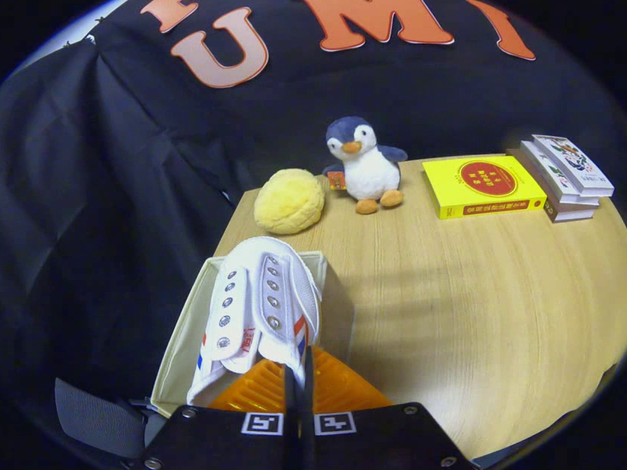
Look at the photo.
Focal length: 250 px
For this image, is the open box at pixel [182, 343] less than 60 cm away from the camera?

Yep.

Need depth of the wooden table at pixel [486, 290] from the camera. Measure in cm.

31.9 cm.

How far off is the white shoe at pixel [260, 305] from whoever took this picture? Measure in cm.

13.8 cm.

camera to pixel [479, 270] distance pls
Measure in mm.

348 mm.

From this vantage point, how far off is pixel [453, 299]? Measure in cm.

33.3 cm.

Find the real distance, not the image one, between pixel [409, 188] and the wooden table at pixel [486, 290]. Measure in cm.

32.0 cm.

